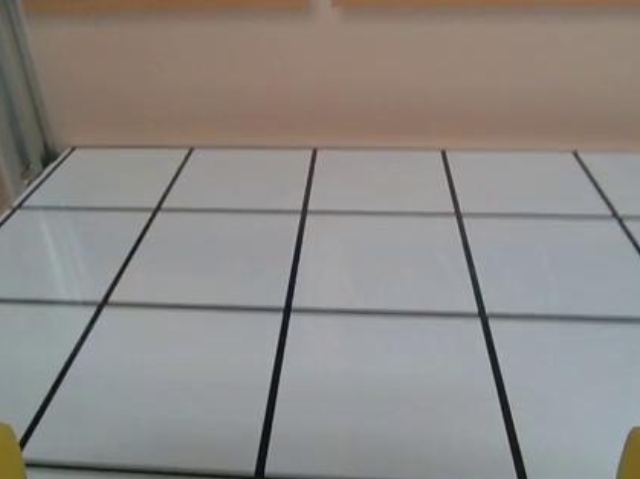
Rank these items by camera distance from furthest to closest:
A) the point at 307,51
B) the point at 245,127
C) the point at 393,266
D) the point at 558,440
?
1. the point at 245,127
2. the point at 307,51
3. the point at 393,266
4. the point at 558,440

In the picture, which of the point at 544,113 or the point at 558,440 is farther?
the point at 544,113

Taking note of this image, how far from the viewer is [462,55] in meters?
0.47

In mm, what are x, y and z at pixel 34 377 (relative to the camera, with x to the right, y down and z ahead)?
(-133, 64, 277)

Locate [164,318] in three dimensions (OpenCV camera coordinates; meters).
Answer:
(-0.081, 0.041, 0.311)

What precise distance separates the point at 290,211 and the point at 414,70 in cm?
16.9

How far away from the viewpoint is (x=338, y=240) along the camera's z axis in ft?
1.21

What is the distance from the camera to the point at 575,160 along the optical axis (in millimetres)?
455

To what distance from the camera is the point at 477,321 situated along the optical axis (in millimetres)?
304

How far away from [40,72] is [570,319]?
0.45m

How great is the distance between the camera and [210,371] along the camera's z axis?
279 mm

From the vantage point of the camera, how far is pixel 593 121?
488mm

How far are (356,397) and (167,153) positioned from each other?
0.29m

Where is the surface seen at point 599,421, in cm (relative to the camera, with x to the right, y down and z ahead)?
(11.5, 7.5, 24.9)

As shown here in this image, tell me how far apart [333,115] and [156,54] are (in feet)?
0.50

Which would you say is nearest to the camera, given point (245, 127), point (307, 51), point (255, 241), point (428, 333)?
point (428, 333)

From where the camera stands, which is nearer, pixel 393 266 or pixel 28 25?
pixel 393 266

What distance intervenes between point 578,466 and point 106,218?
1.016 feet

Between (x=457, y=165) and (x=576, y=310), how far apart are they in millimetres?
172

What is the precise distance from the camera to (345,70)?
48.5 centimetres

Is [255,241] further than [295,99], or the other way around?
[295,99]

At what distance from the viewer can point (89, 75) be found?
1.652ft

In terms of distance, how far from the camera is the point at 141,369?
0.28 metres
